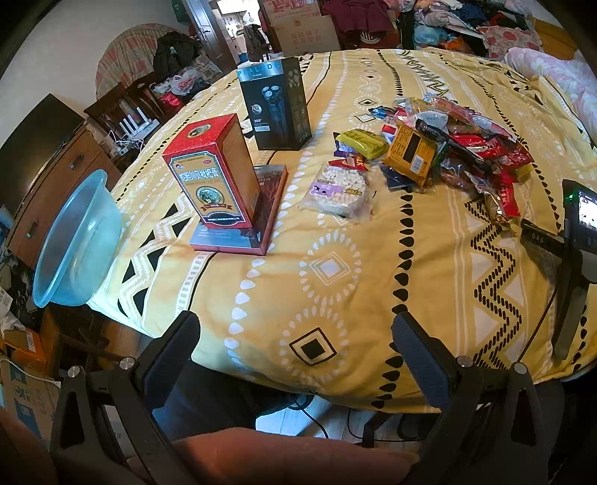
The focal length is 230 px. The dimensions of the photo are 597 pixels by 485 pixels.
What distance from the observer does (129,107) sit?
115.9cm

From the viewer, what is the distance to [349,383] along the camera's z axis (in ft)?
0.674

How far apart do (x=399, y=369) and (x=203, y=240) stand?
0.993 ft

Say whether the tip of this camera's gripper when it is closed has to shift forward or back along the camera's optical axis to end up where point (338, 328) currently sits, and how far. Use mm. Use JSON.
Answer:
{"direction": "forward", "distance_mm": 94}

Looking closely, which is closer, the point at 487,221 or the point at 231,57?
the point at 487,221

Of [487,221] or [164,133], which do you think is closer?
[487,221]

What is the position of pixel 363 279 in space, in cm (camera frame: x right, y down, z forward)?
(7.3, 3.5, 24.7)

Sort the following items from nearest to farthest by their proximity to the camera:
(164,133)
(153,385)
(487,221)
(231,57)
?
(153,385)
(487,221)
(164,133)
(231,57)

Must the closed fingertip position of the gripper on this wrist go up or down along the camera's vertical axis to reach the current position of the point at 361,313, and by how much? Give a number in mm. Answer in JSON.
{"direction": "down", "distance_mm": 33}

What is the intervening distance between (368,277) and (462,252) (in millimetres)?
127

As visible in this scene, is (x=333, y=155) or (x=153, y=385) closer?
(x=153, y=385)

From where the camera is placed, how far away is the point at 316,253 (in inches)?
11.04

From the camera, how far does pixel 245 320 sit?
0.246m

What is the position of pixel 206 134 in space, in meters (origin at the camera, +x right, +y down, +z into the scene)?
(-0.098, -0.122, 0.211)

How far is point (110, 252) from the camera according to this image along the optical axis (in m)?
0.360

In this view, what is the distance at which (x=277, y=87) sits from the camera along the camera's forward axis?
0.328 metres

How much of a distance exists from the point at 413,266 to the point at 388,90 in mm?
551

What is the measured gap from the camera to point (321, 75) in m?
0.658

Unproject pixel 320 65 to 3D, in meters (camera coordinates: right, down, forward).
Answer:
(0.094, -0.770, 0.739)

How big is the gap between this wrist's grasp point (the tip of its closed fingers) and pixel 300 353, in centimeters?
11.9

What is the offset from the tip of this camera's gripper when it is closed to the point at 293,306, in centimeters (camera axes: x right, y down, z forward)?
(-0.5, 3.0, 11.6)

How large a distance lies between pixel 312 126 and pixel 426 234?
1.147 ft

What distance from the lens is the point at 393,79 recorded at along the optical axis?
0.546m

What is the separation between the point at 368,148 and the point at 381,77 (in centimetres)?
47.4

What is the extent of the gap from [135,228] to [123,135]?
1.310 meters

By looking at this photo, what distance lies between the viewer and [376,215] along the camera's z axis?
0.960 feet

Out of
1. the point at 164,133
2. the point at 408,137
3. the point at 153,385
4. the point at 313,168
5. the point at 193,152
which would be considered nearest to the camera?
the point at 153,385
